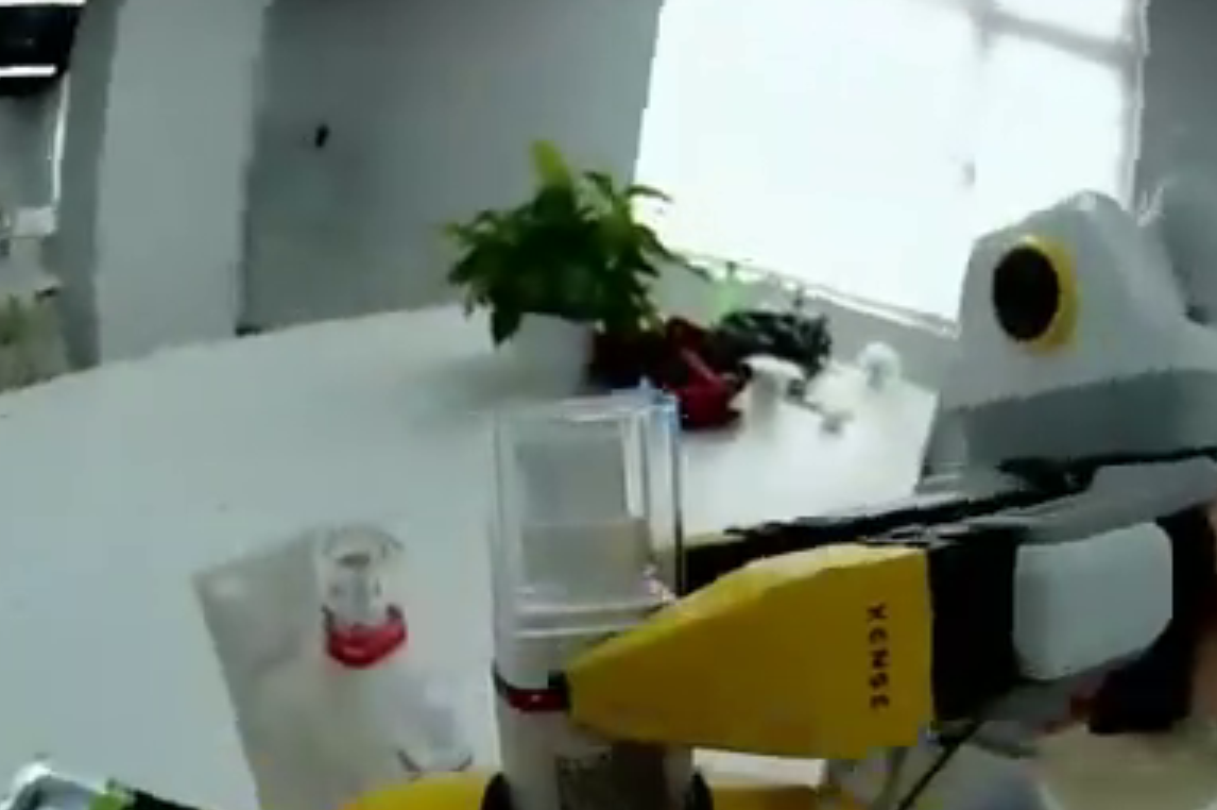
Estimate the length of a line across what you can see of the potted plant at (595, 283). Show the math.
Actual size ≈ 27.1 cm
Edge pixels: (519, 205), (639, 329)
Apparent size = √((639 - 519)² + (329 - 205)²) = 173 px
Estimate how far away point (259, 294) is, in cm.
328.0
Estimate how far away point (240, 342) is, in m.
1.133
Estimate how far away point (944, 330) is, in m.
1.893
